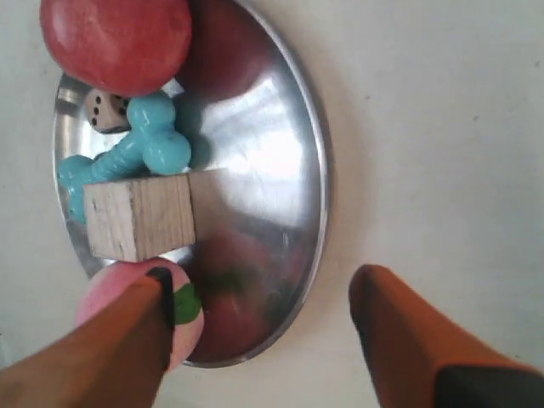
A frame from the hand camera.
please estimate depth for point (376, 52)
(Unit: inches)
The depth is 8.1 in.
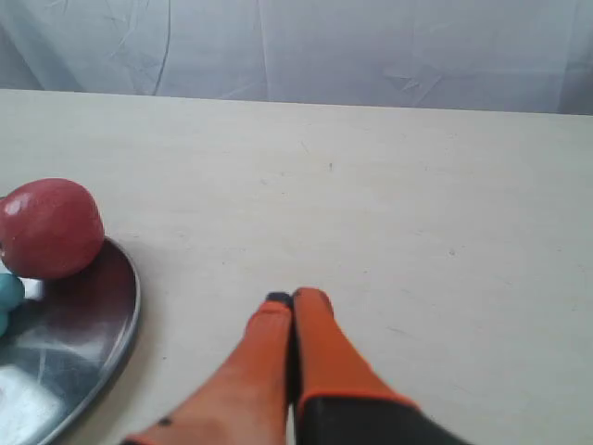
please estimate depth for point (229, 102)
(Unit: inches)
The depth is 28.4 in.
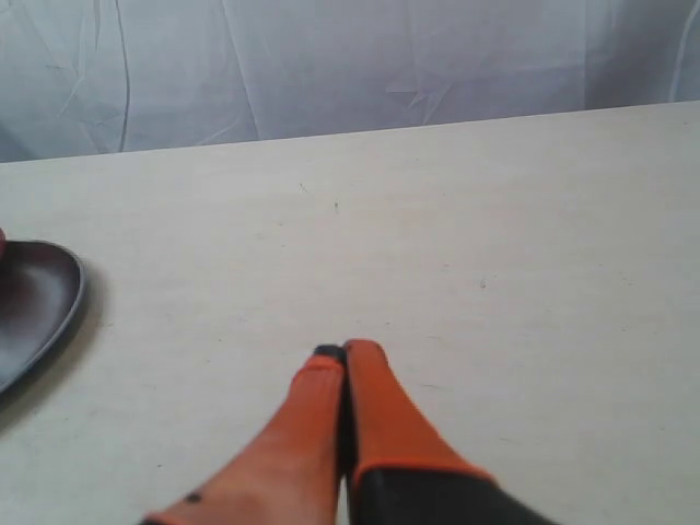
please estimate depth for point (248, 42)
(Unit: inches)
The depth is 30.7 in.
